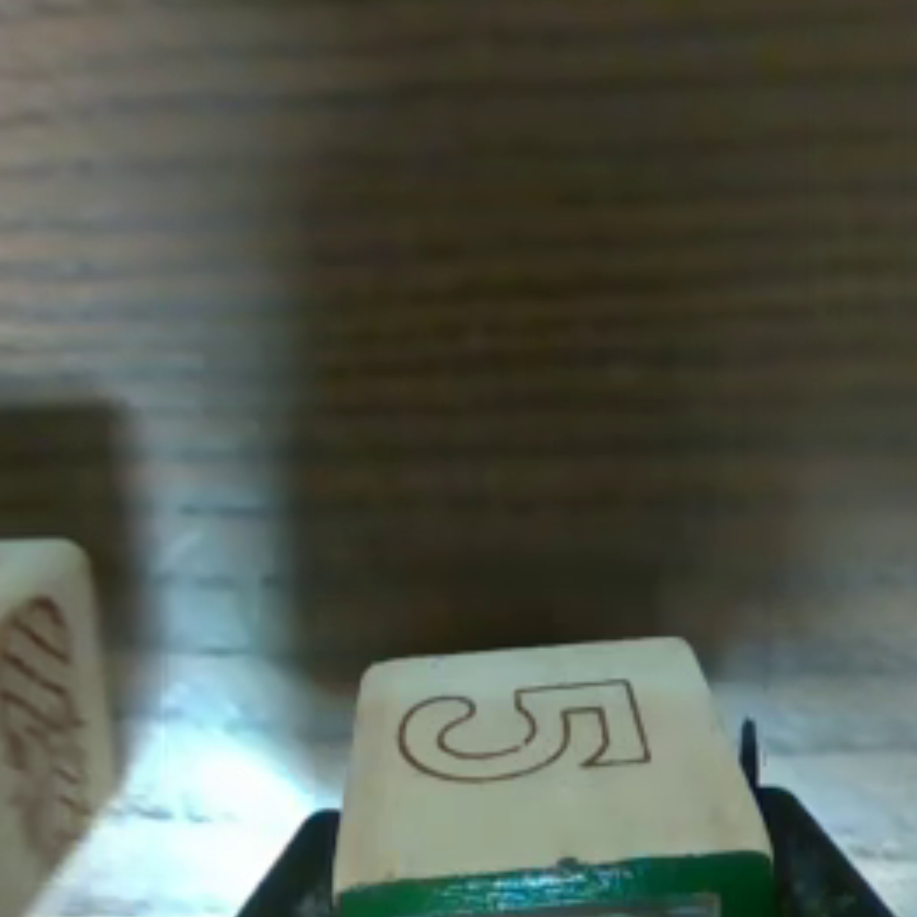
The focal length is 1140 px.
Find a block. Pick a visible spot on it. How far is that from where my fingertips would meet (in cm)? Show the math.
Where the fingertips would meet: pixel (525, 913), depth: about 9.5 cm
Block: pixel (551, 845), depth: about 8.0 cm
Forward = object depth - fingertip depth = 8.0 - 9.5 = -1.5 cm
Right of the fingertips: about 0.2 cm
Down from the fingertips: about -1.0 cm
Straight-line distance = sqrt(forward^2 + right^2 + down^2) = sqrt((-1.5)^2 + 0.2^2 + (-1.0)^2) = 1.8 cm
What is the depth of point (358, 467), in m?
0.109
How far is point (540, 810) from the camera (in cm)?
8.4
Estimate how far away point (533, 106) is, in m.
0.103
